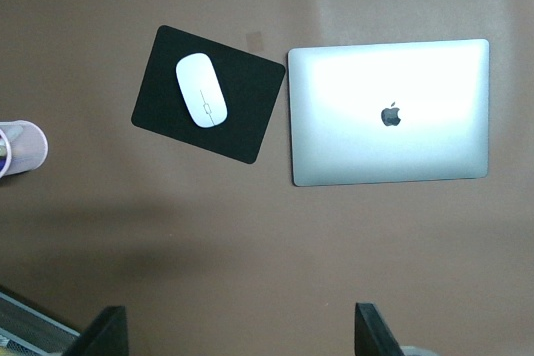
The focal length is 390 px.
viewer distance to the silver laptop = 59 centimetres.
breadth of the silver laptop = 21 centimetres.
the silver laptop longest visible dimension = 30 centimetres.
